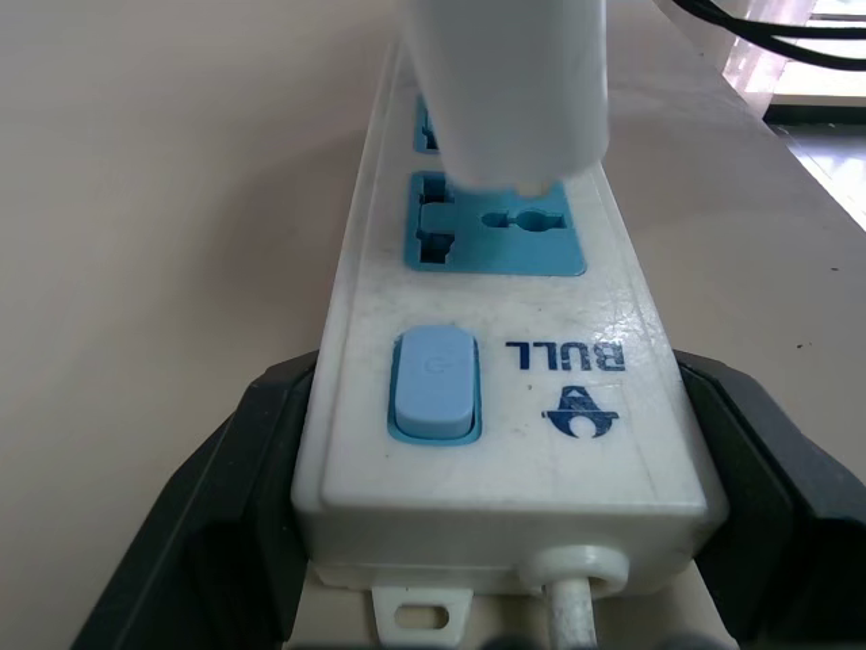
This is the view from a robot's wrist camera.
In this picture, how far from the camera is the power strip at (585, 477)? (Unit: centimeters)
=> About 6.9 centimeters
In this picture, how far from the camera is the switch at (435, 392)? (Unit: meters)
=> About 0.073 meters
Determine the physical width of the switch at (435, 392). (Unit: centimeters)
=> About 1.1 centimeters
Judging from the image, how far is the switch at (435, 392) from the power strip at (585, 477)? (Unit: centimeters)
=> About 2.2 centimeters
